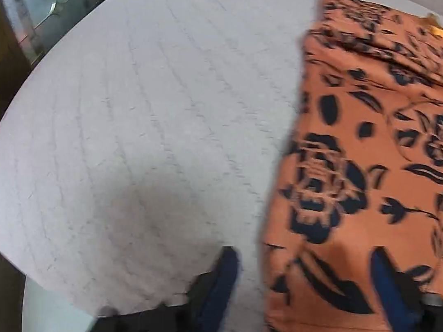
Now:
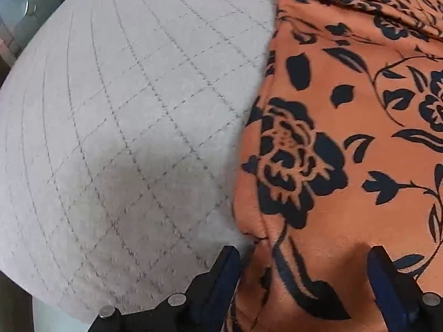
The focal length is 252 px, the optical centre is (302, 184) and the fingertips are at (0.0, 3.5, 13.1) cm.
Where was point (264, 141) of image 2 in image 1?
[298, 171]
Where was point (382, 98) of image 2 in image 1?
[395, 136]
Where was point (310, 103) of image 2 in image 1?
[340, 136]
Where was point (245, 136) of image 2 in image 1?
[282, 165]
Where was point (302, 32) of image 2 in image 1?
[330, 74]
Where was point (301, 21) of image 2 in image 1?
[328, 64]
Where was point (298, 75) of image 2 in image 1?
[328, 113]
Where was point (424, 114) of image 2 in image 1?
[428, 151]
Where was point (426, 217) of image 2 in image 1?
[429, 237]
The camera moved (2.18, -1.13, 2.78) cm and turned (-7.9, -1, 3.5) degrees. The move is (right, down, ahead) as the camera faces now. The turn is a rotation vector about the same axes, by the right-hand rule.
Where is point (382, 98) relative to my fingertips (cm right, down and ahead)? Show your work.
Match in image 1: (395, 136)
Lens distortion: large, but it mostly cancels out here
Corrected for the turn = (395, 136) rotated by (7.9, 1, -3.5) degrees = (399, 92)
Shift in x = 399 - 382 = 17 px
Pixels from centre = 399 - 302 = 97 px
Depth = (focal length · move right - pixels from centre · move ahead) / shift = (252 · 2.18 - 97 · 2.78) / 17 = (549.36 - 269.66) / 17 = 279.7 / 17 = 16.5 cm
Right of the camera ≈ 5.6 cm
Down from the camera ≈ -6.1 cm
From the fingertips = (right, down, depth) - fingertips = (5.6, -6.1, 16.5) - (0.0, 3.5, 13.1) = (5.6, -9.6, 3.4) cm
If I closed now, would that point be between the fingertips? no
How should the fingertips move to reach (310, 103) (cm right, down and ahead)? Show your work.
Match in image 1: (340, 136)
Lens distortion: small
Corrected for the turn = (340, 136) rotated by (7.9, 1, -3.5) degrees = (342, 96)
Shift in x = 342 - 310 = 32 px
Pixels from centre = 342 - 302 = 40 px
Depth = (focal length · move right - pixels from centre · move ahead) / shift = (252 · 2.18 - 40 · 2.78) / 32 = (549.36 - 111.2) / 32 = 438.16 / 32 = 13.7 cm
Right of the camera ≈ 0.4 cm
Down from the camera ≈ -4.6 cm
From the fingertips = (right, down, depth) - fingertips = (0.4, -4.6, 13.7) - (0.0, 3.5, 13.1) = (0.4, -8.1, 0.6) cm
If I closed now, would that point be between the fingertips? no
